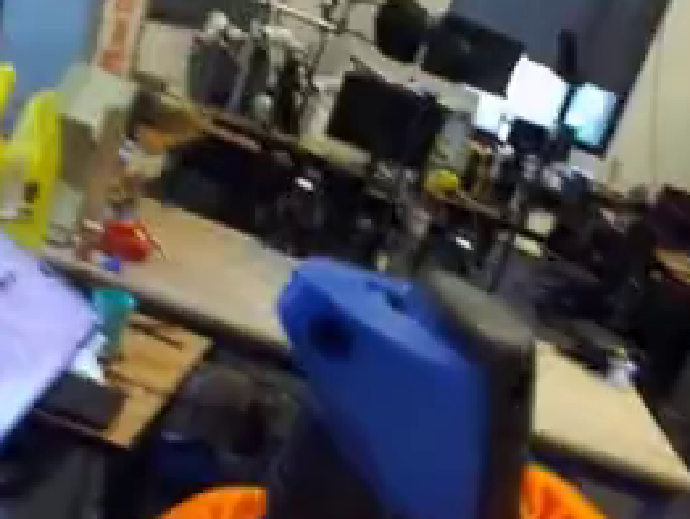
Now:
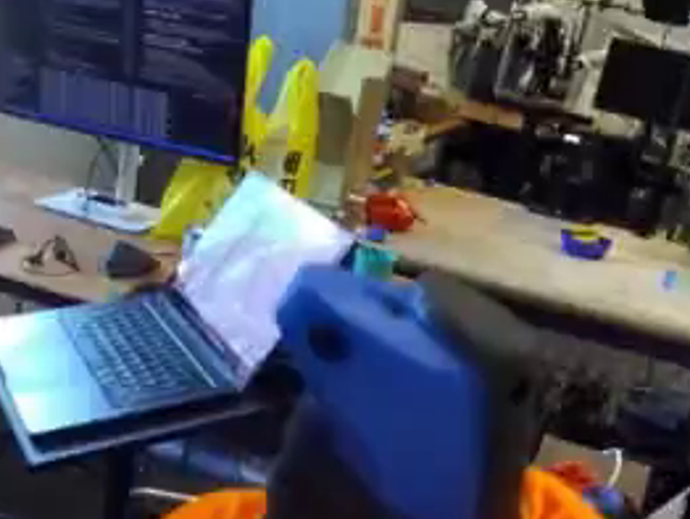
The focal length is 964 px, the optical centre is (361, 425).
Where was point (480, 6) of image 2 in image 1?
[221, 19]
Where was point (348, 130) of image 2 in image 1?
[88, 154]
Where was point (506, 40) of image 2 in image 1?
[245, 58]
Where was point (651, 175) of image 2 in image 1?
[376, 207]
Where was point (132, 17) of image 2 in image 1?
out of view
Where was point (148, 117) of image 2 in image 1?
out of view
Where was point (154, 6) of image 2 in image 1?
out of view
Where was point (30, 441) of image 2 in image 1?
out of view
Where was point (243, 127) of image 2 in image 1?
out of view
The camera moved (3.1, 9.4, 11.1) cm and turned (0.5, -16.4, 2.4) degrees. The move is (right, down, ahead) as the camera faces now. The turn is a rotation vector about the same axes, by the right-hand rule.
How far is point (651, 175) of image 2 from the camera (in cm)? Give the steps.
In image 1: (376, 207)
Lens distortion: small
Without the rotation = (376, 207) rotated by (-0.5, 16.4, -2.4) degrees = (651, 200)
Disparity in y = 200 - 175 = 25 px
Pixels from centre = 200 - 425 = -225 px
Depth = (focal length × move down - pixels from centre × move ahead) / disparity = (964 × 9.4 - (-225) × 11.1) / 25 = (9061.6 - (-2497.5)) / 25 = 11559.1 / 25 = 462.4 cm
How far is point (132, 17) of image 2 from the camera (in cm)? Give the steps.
In image 1: out of view, so can't triangulate
Estimated depth ≈ 186.2 cm
